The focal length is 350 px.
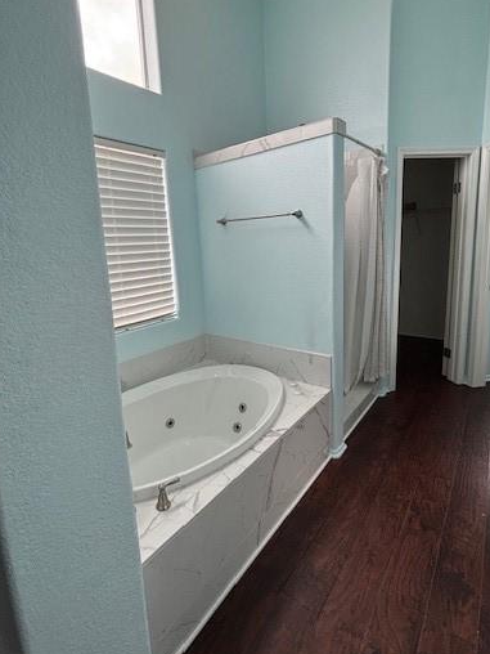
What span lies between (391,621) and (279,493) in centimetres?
59

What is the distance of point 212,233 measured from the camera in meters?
2.46

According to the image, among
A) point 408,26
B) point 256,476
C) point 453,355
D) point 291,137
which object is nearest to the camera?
point 256,476

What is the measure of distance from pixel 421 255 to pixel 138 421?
3846mm

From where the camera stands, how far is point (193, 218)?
8.08 feet

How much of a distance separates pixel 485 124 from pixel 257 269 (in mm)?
2069

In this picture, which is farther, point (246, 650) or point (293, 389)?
point (293, 389)

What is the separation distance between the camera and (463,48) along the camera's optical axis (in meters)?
2.43

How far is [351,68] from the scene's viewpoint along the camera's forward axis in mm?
2479

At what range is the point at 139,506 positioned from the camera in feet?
4.20

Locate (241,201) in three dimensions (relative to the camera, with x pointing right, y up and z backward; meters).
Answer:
(-0.03, 0.83, -2.24)

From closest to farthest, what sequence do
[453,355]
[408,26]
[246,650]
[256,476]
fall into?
[246,650]
[256,476]
[408,26]
[453,355]

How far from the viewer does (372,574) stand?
1.49 meters

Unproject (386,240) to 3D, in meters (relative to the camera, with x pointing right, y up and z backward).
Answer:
(1.09, 0.68, -2.70)

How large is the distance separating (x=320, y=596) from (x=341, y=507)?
0.49 meters

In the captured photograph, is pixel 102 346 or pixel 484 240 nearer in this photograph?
pixel 102 346

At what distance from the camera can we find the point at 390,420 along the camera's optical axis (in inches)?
104

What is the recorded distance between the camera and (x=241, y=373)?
7.67 ft

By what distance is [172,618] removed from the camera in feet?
3.92

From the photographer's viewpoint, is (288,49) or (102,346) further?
(288,49)

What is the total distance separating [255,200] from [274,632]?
2057 millimetres

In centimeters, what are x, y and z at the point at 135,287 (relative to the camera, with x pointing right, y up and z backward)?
(-68, 25, -216)

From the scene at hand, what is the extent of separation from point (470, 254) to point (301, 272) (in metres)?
1.62
